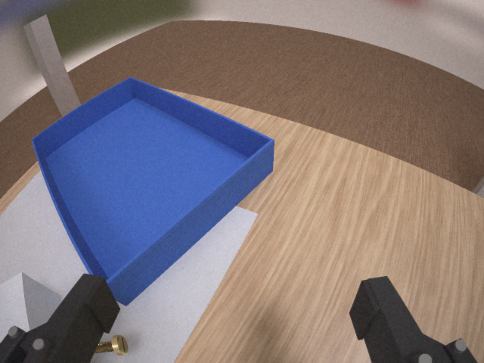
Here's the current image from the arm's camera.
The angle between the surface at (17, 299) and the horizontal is 0°.
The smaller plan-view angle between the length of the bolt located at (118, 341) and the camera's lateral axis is 19°.
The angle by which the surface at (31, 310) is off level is 90°.
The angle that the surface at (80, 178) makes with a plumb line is 90°.
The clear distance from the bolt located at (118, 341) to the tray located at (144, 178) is 2.4 cm.
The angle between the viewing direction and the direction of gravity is 41°.
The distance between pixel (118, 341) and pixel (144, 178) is 15.8 cm.
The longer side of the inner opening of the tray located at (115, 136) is 26.2 cm.
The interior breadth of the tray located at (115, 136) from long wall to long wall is 17.3 cm.
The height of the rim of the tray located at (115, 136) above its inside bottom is 3.7 cm.
